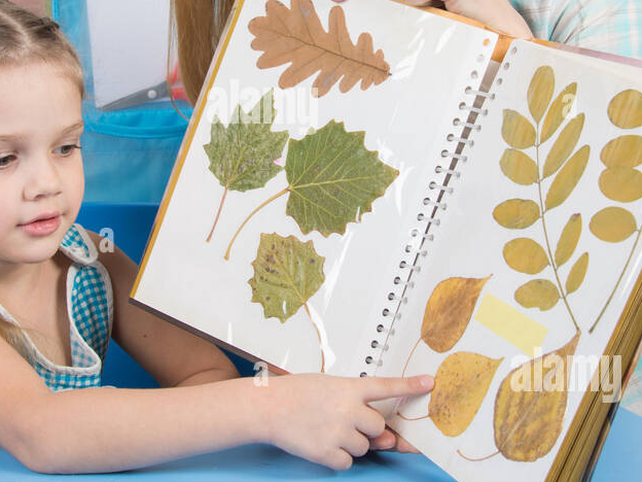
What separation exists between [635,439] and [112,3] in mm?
888

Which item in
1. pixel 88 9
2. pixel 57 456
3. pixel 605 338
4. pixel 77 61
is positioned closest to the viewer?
pixel 605 338

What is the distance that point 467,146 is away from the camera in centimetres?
70

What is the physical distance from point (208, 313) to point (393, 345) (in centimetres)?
15

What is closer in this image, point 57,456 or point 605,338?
point 605,338

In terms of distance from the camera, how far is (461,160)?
2.31 ft

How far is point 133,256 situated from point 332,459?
1.54 ft

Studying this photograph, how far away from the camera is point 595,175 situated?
24.1 inches

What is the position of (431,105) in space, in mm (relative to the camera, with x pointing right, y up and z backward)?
(73, 89, -716)

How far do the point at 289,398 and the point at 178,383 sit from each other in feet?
0.98

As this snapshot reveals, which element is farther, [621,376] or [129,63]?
[129,63]

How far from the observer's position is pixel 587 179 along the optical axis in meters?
0.62

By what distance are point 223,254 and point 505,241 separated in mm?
225

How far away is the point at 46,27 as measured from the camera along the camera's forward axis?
0.91m

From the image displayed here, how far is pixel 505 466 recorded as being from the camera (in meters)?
0.61

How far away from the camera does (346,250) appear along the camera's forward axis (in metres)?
0.74

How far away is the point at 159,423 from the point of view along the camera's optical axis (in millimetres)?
701

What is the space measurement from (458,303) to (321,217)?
0.13 meters

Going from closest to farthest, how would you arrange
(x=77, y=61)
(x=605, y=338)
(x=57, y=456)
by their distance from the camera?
(x=605, y=338), (x=57, y=456), (x=77, y=61)

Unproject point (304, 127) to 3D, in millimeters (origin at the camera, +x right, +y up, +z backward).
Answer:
(-12, 81, -773)

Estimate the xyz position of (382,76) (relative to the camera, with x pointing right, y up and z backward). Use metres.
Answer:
(0.04, 0.11, -0.74)

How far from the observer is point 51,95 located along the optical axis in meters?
0.86
